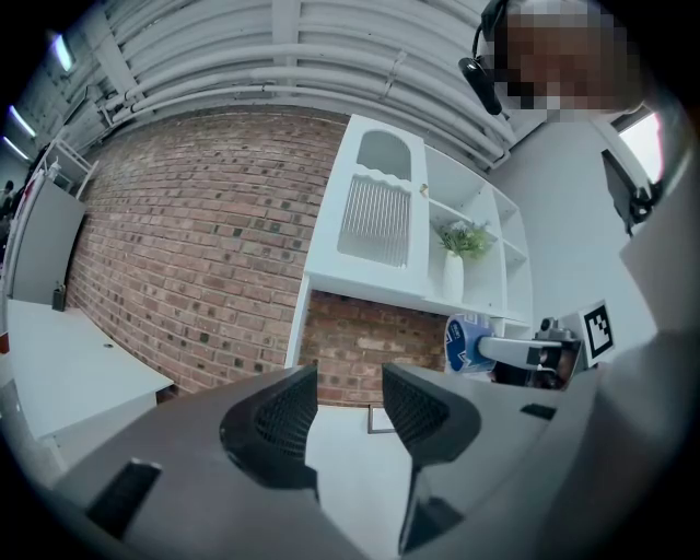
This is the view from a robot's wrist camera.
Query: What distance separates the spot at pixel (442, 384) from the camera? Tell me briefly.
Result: Looks like 7.1 centimetres.
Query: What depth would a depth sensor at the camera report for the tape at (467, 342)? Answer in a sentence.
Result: It's roughly 17.9 centimetres from the lens.
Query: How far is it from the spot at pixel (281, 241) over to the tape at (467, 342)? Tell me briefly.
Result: approx 71.5 centimetres
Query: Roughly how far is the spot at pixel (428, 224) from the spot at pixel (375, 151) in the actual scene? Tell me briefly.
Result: roughly 30.6 centimetres
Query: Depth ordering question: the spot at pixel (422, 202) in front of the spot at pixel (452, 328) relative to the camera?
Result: Nope.
